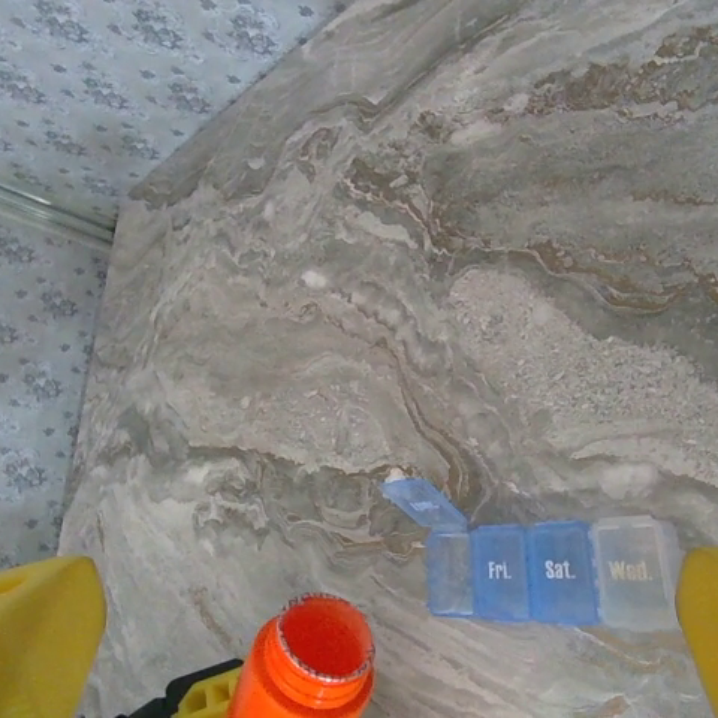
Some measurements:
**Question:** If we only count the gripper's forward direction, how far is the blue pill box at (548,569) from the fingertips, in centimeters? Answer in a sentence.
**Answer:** Depth-wise, along the approach, the blue pill box at (548,569) lies in front of the fingers by 11.0 cm.

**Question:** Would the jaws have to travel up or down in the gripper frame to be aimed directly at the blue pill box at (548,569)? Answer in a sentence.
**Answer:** For pointing at the blue pill box at (548,569), the required vertical shift in the tool frame is down.

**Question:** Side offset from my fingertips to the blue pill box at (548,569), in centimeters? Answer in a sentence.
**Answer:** The left/right gap between the gripper fingers and the blue pill box at (548,569) measures 6.7 cm to the right.

